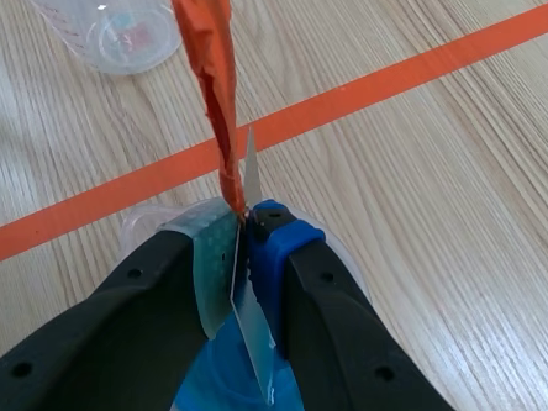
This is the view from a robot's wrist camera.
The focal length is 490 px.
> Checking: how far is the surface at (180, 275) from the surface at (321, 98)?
About 21 centimeters.
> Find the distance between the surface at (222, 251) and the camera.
Depth: 11 centimeters.
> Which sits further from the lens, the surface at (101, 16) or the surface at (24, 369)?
Looks like the surface at (101, 16).
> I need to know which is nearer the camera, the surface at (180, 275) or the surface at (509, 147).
Should be the surface at (180, 275).
